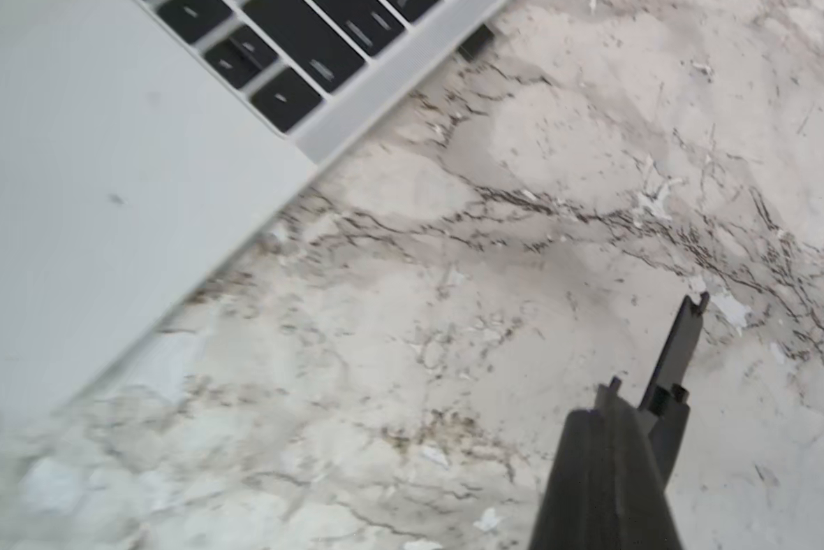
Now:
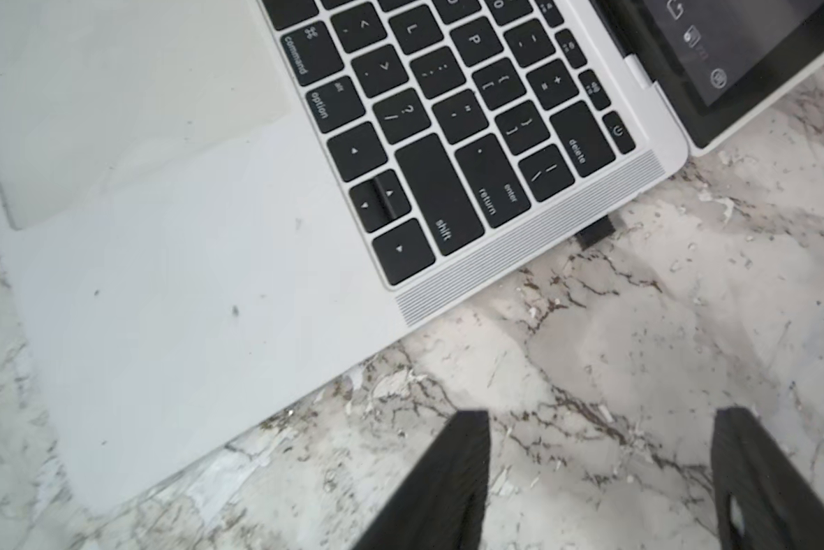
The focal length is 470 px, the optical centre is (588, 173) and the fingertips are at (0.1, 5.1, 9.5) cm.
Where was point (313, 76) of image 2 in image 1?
out of view
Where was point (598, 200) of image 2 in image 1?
[470, 11]
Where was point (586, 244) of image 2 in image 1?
[471, 58]
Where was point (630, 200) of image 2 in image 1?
[500, 8]
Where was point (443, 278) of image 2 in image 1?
[336, 115]
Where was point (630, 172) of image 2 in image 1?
out of view
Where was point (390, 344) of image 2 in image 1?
[301, 192]
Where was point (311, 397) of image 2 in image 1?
[236, 262]
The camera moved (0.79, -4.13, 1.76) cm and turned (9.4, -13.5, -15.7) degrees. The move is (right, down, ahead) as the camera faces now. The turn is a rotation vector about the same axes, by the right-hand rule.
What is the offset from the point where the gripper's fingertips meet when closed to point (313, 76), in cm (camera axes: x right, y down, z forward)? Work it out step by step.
Match in image 1: out of view, so can't triangulate
Depth ≈ 17.0 cm
Right of the camera ≈ -10.0 cm
Down from the camera ≈ -3.3 cm
Offset = (right, down, depth) − fingertips = (-10.0, -3.3, 17.0) − (0.1, 5.1, 9.5) = (-10.1, -8.4, 7.5) cm
Between the fingers? no
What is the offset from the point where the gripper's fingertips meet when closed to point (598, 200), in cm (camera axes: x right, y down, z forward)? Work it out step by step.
Match in image 1: (470, 11)
Lens distortion: small, but non-square pixels can throw off triangulation
Depth ≈ 17.4 cm
Right of the camera = (x − centre x) × depth ÷ focal length = (598 − 588) × 17.4 ÷ 470 = 0.4 cm
Down from the camera = (y − centre y) × depth ÷ focal length = (200 − 173) × 17.4 ÷ 470 = 1.0 cm
Offset = (right, down, depth) − fingertips = (0.4, 1.0, 17.4) − (0.1, 5.1, 9.5) = (0.3, -4.1, 7.9) cm
Between the fingers? no
